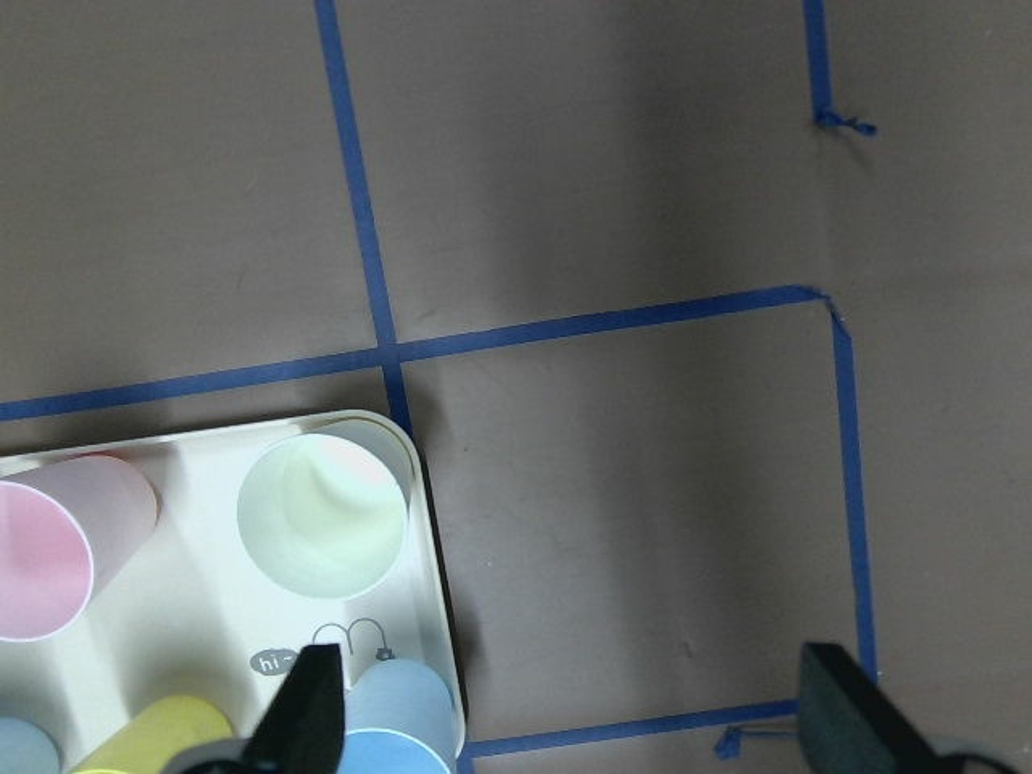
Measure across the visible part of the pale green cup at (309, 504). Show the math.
Physical size ≈ 7.7 cm
Edge pixels: (263, 458), (381, 576)
Size in pixels = √((381 - 263)² + (576 - 458)²) = 167 px
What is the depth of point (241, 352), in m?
0.398
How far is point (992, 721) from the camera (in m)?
0.437
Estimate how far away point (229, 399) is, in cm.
40.3
